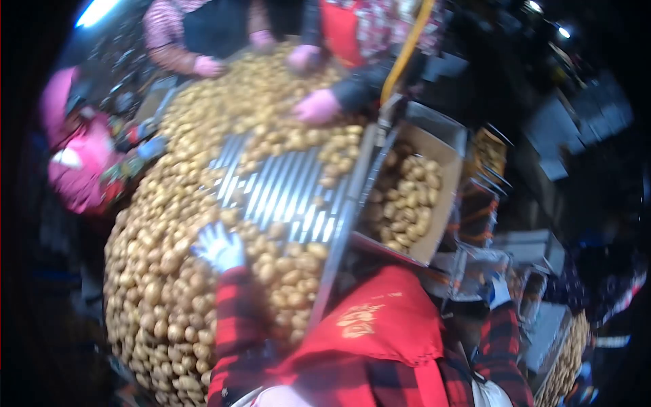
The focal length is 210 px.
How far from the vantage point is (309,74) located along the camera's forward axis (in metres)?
0.66

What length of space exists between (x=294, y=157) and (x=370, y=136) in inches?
9.66

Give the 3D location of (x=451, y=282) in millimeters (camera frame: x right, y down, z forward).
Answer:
(377, 243, 580)

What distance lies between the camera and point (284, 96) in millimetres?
649

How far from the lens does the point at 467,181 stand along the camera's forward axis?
71.7 cm

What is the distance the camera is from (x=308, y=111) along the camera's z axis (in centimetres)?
54.7

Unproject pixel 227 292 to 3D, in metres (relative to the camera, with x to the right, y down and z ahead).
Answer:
(-0.234, 0.180, 0.375)

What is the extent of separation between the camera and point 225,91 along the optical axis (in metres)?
0.64

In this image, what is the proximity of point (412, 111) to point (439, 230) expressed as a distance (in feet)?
1.62

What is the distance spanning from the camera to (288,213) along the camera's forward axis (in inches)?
23.05

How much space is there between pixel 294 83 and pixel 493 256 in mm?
994

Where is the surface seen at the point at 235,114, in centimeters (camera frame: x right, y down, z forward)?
(-36.3, -33.5, 62.6)

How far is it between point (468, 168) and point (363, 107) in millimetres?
477

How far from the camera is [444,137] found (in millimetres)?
707

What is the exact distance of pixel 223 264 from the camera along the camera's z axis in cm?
44.9

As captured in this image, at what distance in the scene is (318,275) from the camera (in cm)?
47.8
